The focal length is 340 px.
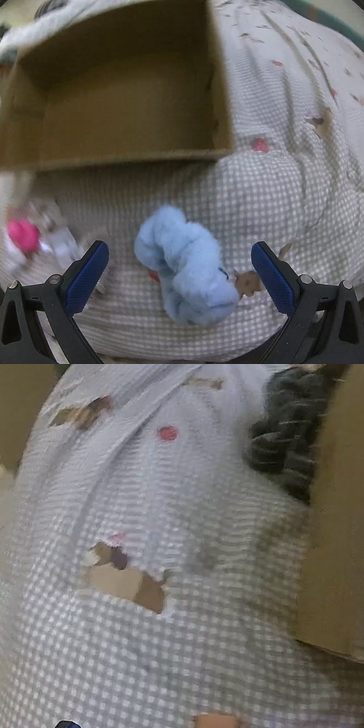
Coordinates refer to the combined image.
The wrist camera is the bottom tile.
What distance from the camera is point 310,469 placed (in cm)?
26.3

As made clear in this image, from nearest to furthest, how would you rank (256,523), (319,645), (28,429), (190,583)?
(319,645) < (190,583) < (256,523) < (28,429)

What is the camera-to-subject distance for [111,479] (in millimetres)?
291

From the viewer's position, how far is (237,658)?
19.3 centimetres

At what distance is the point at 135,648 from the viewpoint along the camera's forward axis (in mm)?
210

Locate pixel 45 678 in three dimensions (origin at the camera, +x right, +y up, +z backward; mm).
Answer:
(-95, -83, -204)

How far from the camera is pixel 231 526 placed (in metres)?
0.268

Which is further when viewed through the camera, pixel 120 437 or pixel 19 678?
pixel 120 437

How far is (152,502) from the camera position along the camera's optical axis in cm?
27.7

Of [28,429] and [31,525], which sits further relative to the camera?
[28,429]

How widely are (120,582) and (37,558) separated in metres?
0.080

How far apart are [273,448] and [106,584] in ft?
0.592

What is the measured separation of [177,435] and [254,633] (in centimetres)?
20.9

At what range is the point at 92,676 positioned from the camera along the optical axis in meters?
0.202

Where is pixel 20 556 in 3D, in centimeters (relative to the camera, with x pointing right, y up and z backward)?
(-16.1, -0.3, -31.1)

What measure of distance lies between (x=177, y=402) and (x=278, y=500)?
6.79 inches

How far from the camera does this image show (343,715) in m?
0.171
